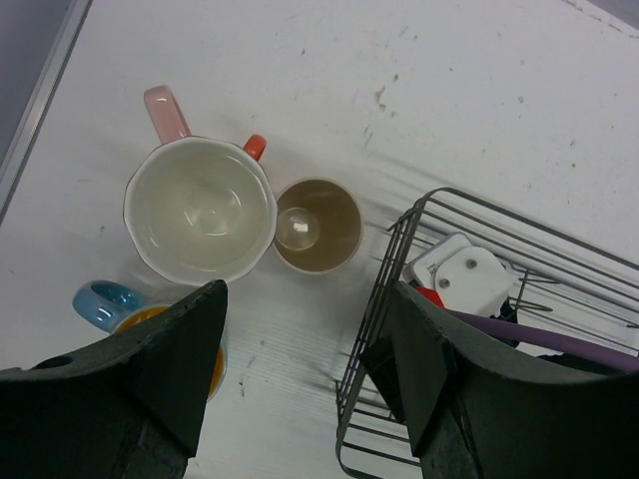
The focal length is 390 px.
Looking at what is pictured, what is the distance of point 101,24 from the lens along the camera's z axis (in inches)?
14.68

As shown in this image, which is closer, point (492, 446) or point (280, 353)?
point (492, 446)

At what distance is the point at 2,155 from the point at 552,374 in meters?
0.459

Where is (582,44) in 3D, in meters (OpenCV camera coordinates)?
(0.329, -0.254, 0.493)

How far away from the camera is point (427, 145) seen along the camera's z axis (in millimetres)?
445

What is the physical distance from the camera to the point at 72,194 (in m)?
0.367

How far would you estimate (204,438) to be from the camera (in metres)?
0.390

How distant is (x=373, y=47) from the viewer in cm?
43.2

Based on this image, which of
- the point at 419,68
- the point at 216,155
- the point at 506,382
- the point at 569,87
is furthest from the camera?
the point at 569,87

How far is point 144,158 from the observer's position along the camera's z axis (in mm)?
381

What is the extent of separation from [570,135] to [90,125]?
549mm

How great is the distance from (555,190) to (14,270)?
0.596m

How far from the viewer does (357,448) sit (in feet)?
1.396

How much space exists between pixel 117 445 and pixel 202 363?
49 millimetres

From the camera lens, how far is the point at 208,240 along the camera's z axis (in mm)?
247

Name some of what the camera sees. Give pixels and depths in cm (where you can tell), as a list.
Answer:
- beige cup (318, 226): 41.6 cm
- pink-handled cup (201, 210): 24.9 cm
- handle (255, 147)

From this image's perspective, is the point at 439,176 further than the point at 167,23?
Yes

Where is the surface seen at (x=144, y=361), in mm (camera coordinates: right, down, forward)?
(-39, 25, 83)
